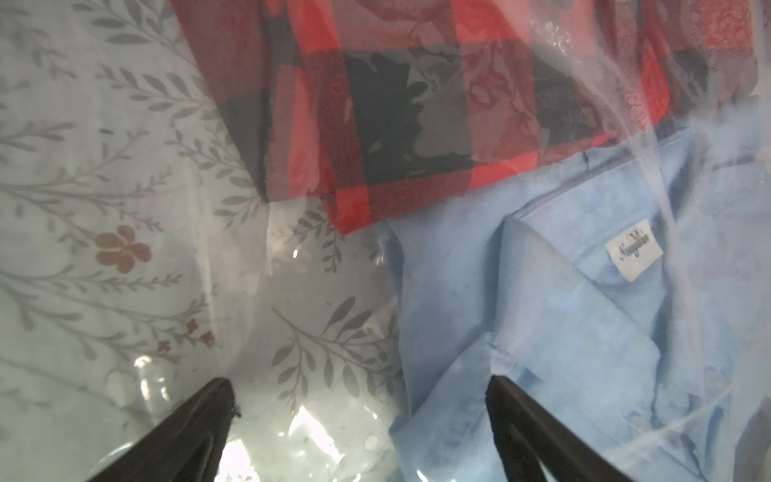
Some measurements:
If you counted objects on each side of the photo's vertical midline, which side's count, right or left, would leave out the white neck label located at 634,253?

Left.

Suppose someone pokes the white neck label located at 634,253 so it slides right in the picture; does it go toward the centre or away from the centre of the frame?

Away from the centre.

